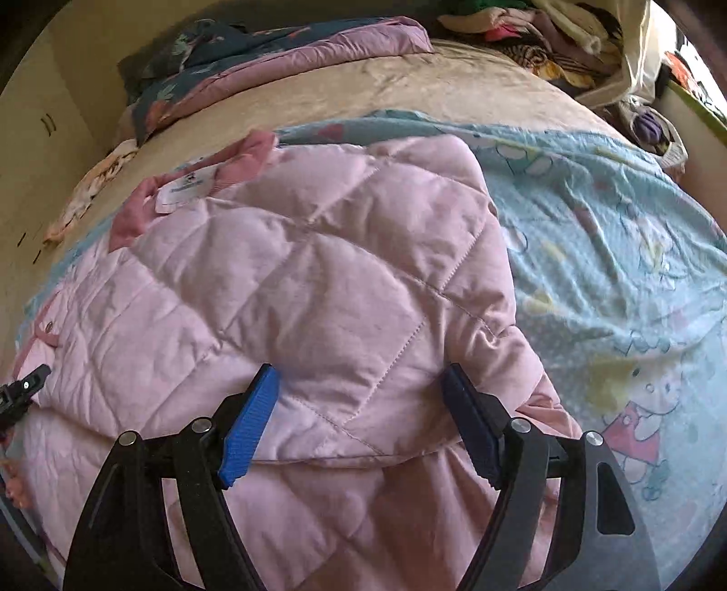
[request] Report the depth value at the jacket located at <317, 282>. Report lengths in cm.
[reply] 12
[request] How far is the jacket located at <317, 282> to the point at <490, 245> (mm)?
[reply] 81
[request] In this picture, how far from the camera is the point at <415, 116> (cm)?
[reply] 26
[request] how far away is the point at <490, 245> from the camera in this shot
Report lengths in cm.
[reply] 12
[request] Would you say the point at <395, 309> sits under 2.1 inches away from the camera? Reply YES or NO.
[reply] NO.
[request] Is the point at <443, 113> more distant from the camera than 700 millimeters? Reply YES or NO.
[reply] NO.
